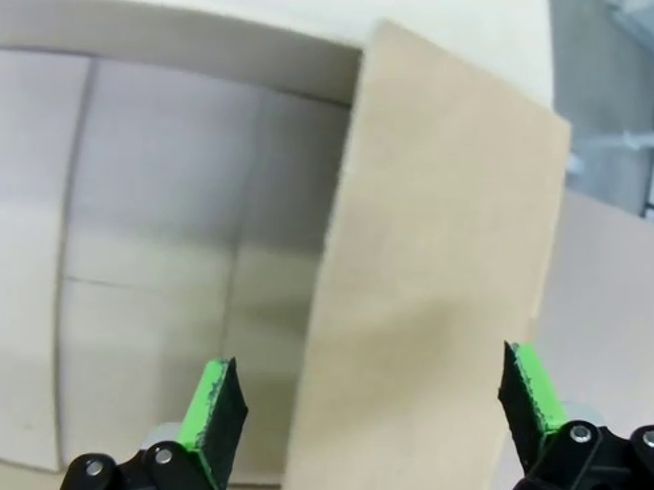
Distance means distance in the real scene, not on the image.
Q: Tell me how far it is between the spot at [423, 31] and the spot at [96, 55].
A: Best guess: 0.171 m.
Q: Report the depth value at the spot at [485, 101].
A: Its depth is about 0.169 m.
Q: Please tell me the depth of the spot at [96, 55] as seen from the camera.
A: The spot at [96, 55] sits about 0.228 m away.
